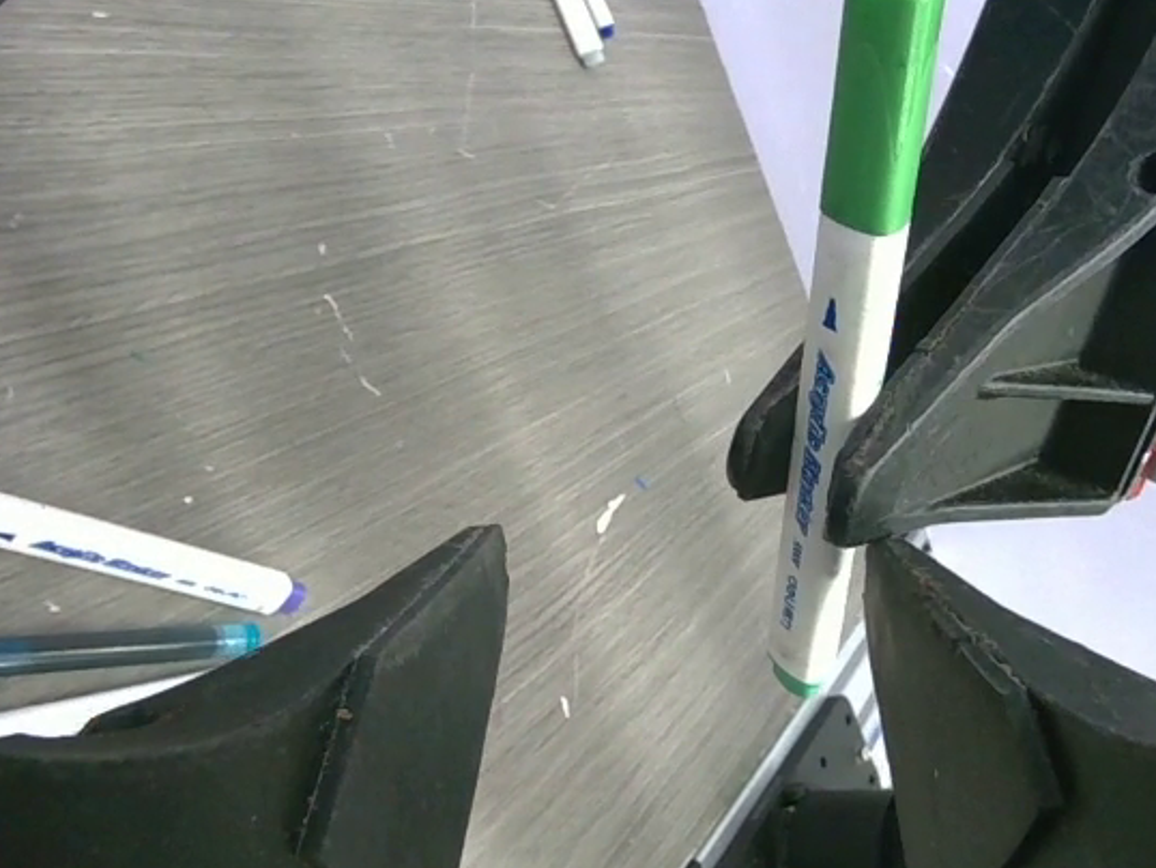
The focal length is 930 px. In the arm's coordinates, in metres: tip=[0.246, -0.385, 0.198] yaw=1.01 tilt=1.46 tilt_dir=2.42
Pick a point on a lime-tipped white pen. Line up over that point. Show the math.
Lime-tipped white pen: pixel (884, 37)
Going straight down, the gripper lands at: (682, 553)
Offset right in the image ~ -0.040 m (measured parallel to the ground, though from here the point appears right of the landing spot)
Offset up in the image ~ 0.037 m
Image right, in the arm's axes = (cos(yaw), sin(yaw)) = (cos(1.01), sin(1.01)) = (0.532, 0.847)
Image up, in the arm's axes = (-sin(yaw), cos(yaw)) = (-0.847, 0.532)
Move = offset right * image right + offset up * image up = -0.040 * (0.532, 0.847) + 0.037 * (-0.847, 0.532) = (-0.053, -0.014) m
New position = tip + move = (0.246, -0.385) + (-0.053, -0.014) = (0.193, -0.399) m
Length of the move = sqrt((-0.053)**2 + (-0.014)**2) = 0.055 m
Already lined up (within 0.02 m)? 0.055 >= 0.02, so no
